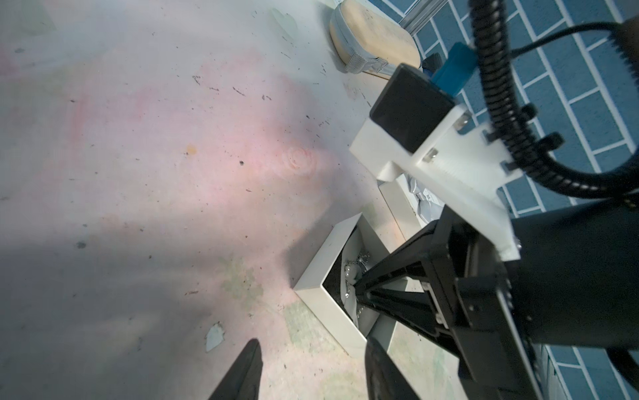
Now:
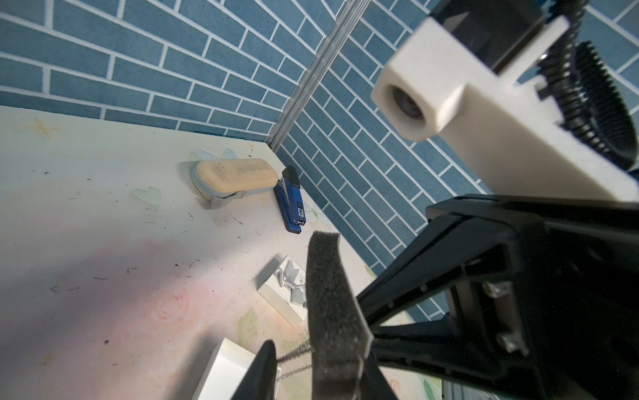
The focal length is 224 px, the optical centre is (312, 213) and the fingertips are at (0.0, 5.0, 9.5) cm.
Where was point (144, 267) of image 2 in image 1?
[278, 102]
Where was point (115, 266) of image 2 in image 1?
[252, 86]
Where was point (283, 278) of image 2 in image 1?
[415, 184]
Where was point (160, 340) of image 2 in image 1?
[289, 189]
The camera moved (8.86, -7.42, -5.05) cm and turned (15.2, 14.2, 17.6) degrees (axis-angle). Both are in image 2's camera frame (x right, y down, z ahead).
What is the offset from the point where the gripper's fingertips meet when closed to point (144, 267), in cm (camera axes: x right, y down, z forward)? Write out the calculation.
In image 1: (278, 102)
Lens distortion: small, but non-square pixels can throw off triangulation
Depth by eye ≈ 24.9 cm
Right of the camera ≈ -18.7 cm
Down from the camera ≈ 5.5 cm
From the fingertips = (right, down, depth) - fingertips = (-18.7, 5.5, 24.9) - (0.0, 5.0, 9.5) = (-18.7, 0.5, 15.4) cm
Between the fingers? no
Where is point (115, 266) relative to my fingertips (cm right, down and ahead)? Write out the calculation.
In image 1: (252, 86)
Lens distortion: small, but non-square pixels can throw off triangulation
Depth by eye ≈ 23.3 cm
Right of the camera ≈ -20.5 cm
Down from the camera ≈ 5.0 cm
From the fingertips = (right, down, depth) - fingertips = (-20.5, 5.0, 23.3) - (0.0, 5.0, 9.5) = (-20.5, 0.0, 13.8) cm
Between the fingers? no
